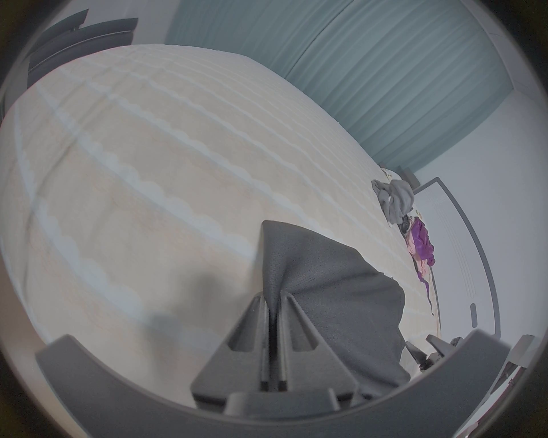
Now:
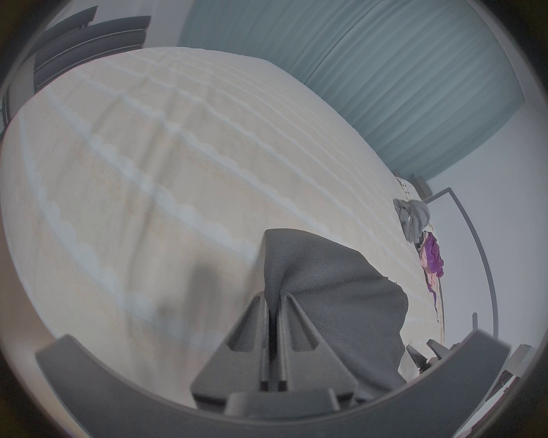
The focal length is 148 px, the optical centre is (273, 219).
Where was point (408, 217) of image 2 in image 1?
[388, 197]
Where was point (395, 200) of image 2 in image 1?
[373, 181]
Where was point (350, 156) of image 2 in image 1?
[315, 132]
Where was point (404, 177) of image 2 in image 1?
[390, 168]
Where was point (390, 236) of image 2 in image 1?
[361, 209]
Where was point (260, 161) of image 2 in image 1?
[180, 114]
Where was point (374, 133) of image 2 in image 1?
[357, 125]
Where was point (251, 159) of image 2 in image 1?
[171, 113]
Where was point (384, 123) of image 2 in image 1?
[367, 114]
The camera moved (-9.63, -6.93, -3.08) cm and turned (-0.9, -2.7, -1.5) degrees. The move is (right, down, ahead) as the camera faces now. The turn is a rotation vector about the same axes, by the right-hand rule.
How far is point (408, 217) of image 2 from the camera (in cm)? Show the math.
Same point in image 1: (388, 197)
Lens distortion: too large to triangulate
Depth ≈ 46.6 cm
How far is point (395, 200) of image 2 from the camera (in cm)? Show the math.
Same point in image 1: (373, 181)
Lens distortion: too large to triangulate
Depth ≈ 53.7 cm
